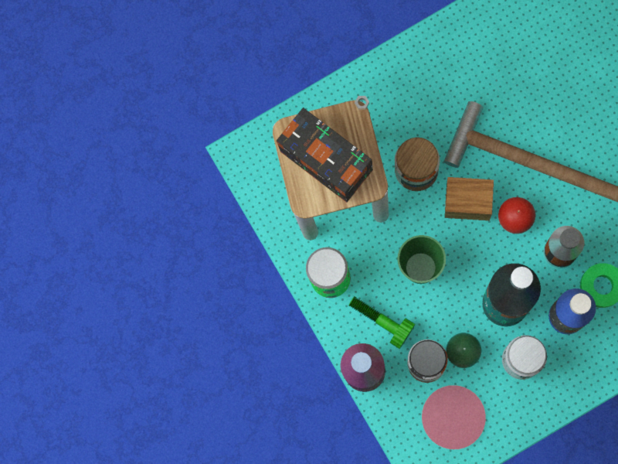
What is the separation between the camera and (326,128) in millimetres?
1949

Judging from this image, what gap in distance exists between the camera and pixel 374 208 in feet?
6.90

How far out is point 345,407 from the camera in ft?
9.53

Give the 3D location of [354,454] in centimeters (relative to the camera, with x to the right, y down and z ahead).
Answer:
(9.8, 48.2, 288.6)

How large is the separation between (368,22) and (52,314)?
0.98m

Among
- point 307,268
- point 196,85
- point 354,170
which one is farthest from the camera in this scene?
point 196,85

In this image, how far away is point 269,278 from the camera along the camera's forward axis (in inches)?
116.76

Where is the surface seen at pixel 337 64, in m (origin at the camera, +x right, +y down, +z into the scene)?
(0.065, -0.383, 3.041)

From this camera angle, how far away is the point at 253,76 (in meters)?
3.05

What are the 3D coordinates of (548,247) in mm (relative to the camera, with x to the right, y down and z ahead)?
(380, 25, 2111)

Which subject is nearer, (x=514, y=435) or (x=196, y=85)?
(x=514, y=435)

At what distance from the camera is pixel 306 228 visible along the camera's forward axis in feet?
6.88

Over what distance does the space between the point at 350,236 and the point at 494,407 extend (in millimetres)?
365

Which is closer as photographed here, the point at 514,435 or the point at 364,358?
the point at 364,358

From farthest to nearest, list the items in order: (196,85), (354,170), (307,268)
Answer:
1. (196,85)
2. (307,268)
3. (354,170)

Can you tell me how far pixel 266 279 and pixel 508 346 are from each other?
3.228 feet

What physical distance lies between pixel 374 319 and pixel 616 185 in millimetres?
453

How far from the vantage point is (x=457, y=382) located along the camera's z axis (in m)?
2.15

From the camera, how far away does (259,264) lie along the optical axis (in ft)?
9.75

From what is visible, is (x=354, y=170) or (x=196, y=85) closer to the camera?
(x=354, y=170)

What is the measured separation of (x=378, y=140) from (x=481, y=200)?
0.21 meters

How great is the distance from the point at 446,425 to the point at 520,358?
17.8 cm

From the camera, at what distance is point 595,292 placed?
2141 mm
